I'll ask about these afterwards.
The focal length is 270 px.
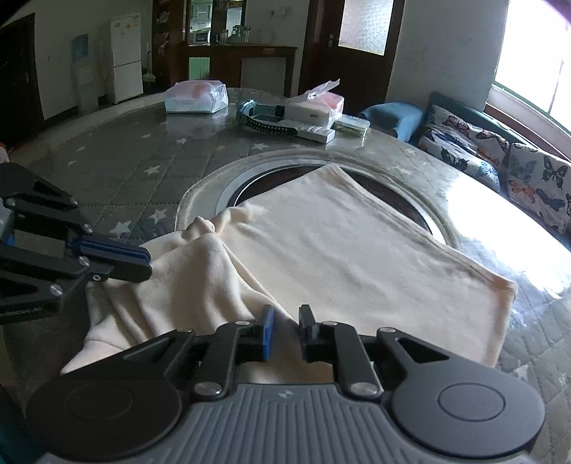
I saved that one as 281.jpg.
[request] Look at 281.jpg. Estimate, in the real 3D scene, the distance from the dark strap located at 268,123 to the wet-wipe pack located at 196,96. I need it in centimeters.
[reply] 19.3 centimeters.
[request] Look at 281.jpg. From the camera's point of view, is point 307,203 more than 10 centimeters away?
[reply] Yep.
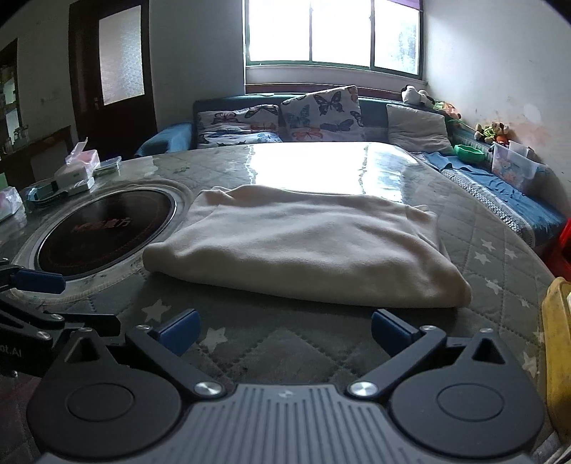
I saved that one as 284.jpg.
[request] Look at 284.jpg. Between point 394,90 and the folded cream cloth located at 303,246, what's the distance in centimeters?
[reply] 299.9 centimeters.
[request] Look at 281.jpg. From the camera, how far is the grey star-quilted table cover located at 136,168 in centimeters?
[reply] 31.7 centimeters.
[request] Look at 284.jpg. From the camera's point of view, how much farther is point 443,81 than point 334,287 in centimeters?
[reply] 184.7 centimeters.
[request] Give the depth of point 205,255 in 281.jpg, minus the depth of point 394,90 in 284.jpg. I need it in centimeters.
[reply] -217.8 centimeters.
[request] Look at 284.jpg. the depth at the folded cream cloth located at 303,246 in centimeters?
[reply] 22.3 centimeters.
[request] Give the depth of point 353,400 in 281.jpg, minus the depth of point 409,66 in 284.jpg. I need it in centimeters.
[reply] -229.1 centimeters.
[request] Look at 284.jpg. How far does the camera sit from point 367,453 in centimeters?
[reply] 3.6 centimeters.
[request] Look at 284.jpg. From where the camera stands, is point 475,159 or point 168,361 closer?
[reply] Point 168,361.
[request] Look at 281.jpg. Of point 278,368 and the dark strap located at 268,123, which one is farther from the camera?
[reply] The dark strap located at 268,123.
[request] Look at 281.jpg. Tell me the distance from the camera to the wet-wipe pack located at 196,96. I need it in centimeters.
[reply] 46.7 centimeters.
